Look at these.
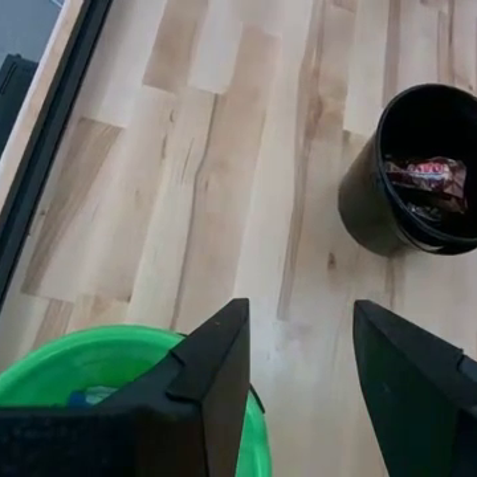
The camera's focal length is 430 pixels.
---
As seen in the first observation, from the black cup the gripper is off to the left.
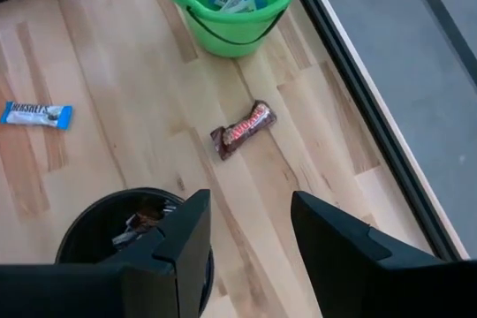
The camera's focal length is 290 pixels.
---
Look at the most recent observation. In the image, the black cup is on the left.
